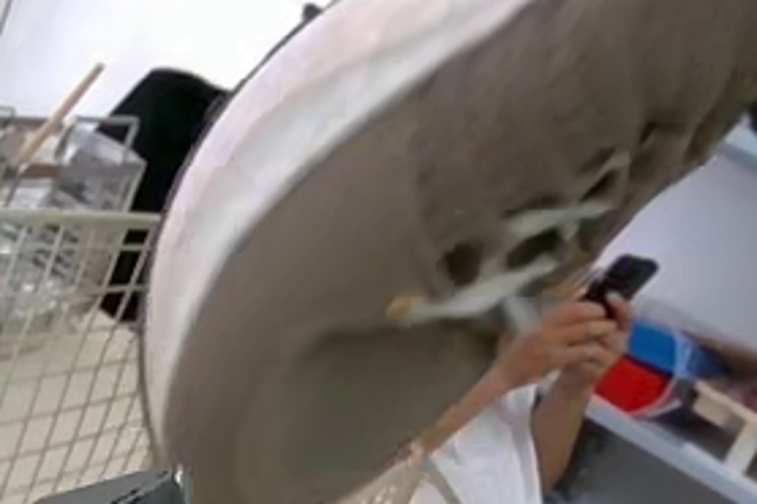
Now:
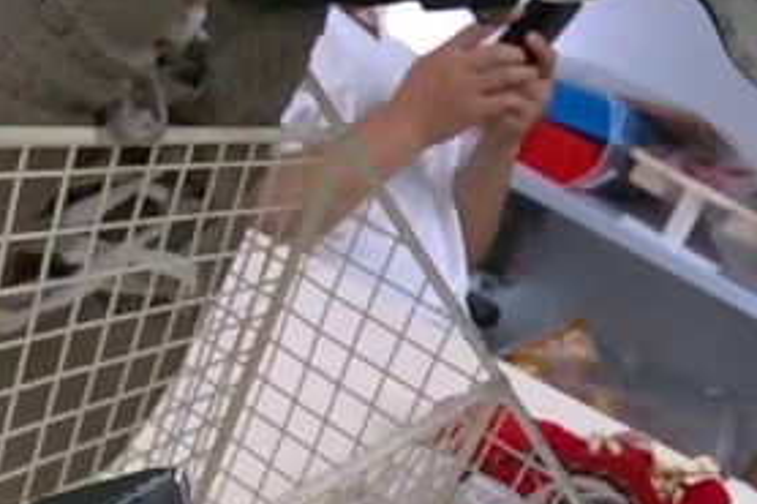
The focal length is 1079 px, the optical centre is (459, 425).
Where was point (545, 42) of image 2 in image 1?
[624, 300]
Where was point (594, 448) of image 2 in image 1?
out of view
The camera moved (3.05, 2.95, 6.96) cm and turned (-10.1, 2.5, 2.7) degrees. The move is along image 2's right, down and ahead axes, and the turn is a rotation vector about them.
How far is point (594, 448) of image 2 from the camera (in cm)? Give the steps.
Same point in image 1: out of view, so can't triangulate
Depth ≈ 55.7 cm
